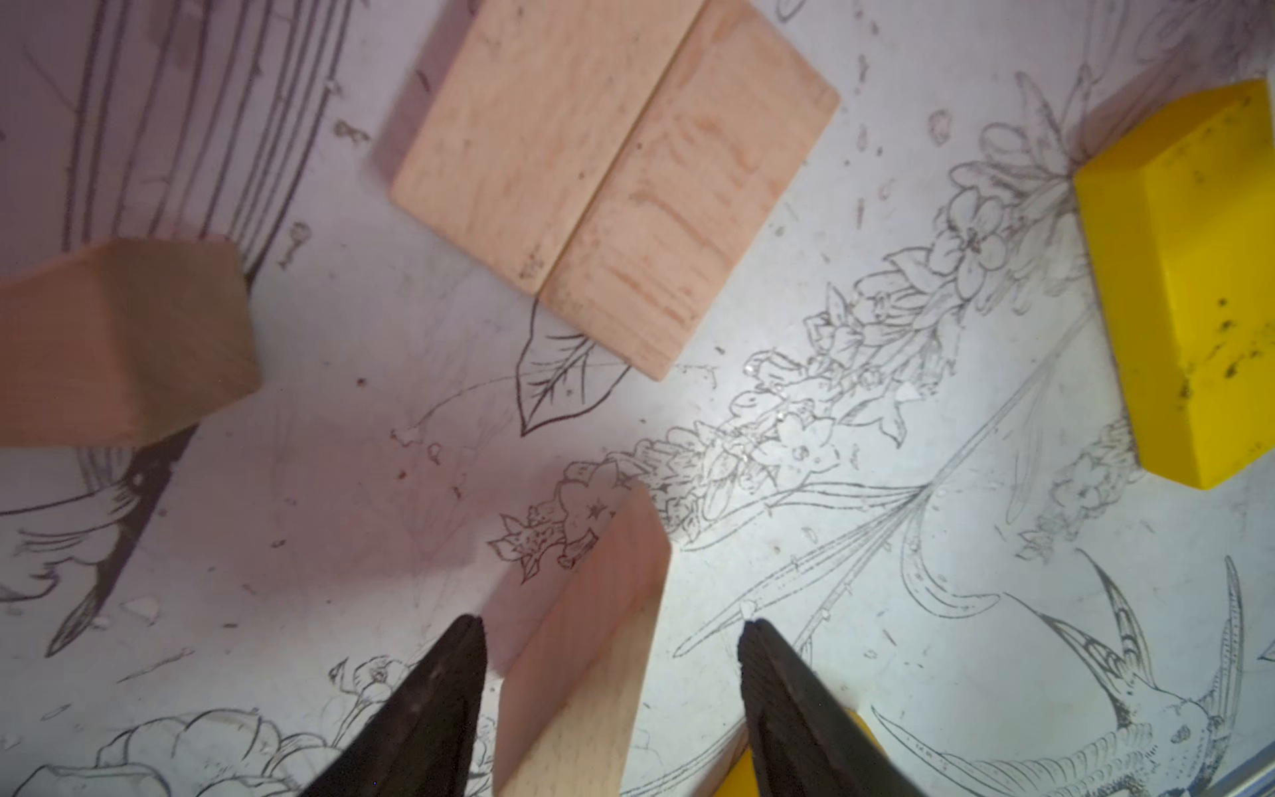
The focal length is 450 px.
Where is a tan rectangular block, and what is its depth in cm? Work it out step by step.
Location: (732, 123)
Endpoints: (627, 143), (760, 228)
Size in pixels = √((760 - 627)² + (228 - 143)²) = 158 px
Physical size ≈ 2.9 cm
Distance from the camera = focal length · physical size / size in pixels = 450 · 2.9 / 158 = 8.3 cm
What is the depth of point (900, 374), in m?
0.115
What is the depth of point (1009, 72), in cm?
9.9
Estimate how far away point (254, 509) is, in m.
0.100
